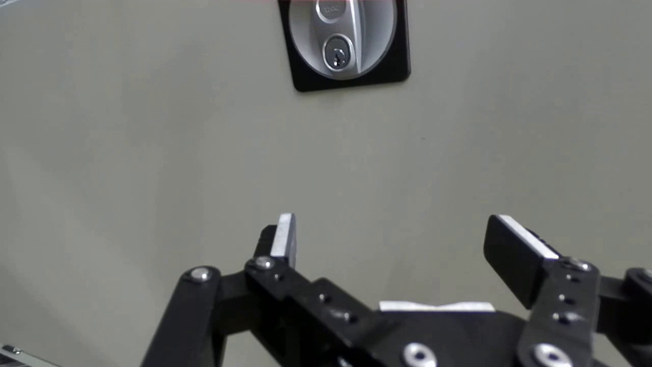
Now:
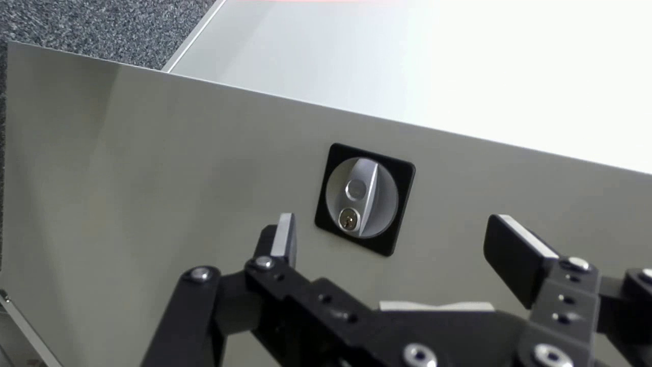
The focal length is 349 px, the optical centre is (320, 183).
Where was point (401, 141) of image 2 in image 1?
out of view
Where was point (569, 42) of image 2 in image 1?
out of view
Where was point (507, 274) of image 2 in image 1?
on the gripper
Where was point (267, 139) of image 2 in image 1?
[190, 10]
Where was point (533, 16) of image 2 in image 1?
out of view
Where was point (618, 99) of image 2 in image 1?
out of view
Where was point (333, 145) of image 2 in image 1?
out of view
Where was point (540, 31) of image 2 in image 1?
out of view
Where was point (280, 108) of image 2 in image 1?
out of view
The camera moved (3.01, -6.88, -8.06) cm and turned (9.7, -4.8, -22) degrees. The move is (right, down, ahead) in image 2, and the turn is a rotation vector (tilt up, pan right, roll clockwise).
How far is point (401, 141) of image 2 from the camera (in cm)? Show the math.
Same point in image 1: out of view, so can't triangulate
Estimated depth ~ 31.3 cm
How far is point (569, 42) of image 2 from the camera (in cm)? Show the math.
Same point in image 1: out of view, so can't triangulate
Estimated depth ~ 65.9 cm
